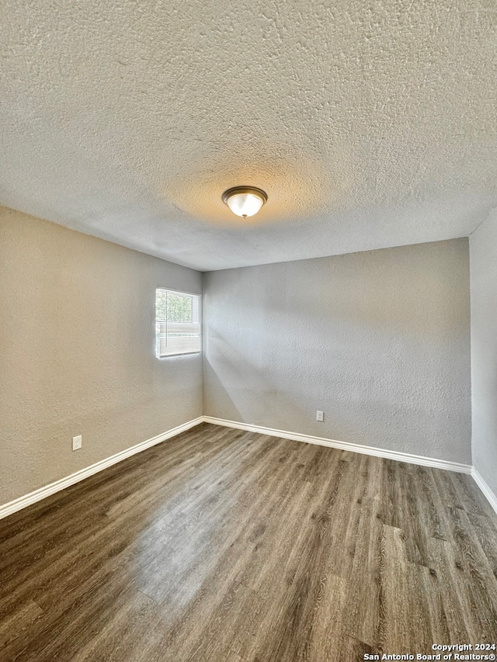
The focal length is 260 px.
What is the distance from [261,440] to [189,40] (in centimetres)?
352

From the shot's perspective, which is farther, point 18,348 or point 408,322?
point 408,322

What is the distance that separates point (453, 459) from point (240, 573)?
7.96 feet

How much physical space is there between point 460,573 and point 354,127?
248 centimetres

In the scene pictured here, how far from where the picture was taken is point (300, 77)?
3.20 feet

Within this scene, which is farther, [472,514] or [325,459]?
[325,459]

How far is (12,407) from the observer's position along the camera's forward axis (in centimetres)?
207

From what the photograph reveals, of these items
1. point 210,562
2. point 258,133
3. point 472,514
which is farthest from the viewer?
point 472,514

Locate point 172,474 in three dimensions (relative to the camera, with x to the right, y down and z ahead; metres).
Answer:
(-0.75, 1.42, 2.57)

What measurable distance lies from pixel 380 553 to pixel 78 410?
267 centimetres

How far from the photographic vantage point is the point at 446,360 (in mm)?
2705

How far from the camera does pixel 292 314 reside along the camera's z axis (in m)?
3.48

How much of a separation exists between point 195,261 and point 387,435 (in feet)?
10.4

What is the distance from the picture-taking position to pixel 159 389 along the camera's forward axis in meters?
3.37

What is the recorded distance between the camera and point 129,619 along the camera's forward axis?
1.25 metres

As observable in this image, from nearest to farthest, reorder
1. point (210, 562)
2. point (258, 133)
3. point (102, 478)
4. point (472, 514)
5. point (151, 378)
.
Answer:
point (258, 133) < point (210, 562) < point (472, 514) < point (102, 478) < point (151, 378)

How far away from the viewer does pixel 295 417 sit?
3449 millimetres

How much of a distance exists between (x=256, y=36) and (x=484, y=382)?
2864 mm

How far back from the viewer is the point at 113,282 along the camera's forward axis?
284 centimetres

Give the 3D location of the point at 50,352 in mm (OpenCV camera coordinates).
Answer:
(-1742, 192, 2303)

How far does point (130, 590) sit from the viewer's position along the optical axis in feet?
4.58

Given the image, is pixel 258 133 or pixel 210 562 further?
pixel 210 562

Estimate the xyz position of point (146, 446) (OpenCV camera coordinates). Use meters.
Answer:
(-1.23, 1.39, 3.14)
